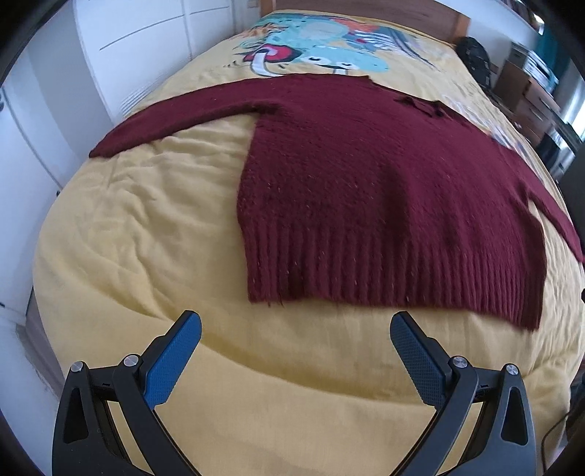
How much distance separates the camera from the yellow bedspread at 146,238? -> 21.8 cm
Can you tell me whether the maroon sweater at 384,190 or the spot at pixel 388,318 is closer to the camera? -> the spot at pixel 388,318
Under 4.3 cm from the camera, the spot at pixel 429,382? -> no
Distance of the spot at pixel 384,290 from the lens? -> 18.9 cm
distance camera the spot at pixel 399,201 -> 21.7 cm
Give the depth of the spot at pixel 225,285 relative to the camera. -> 19.5 cm
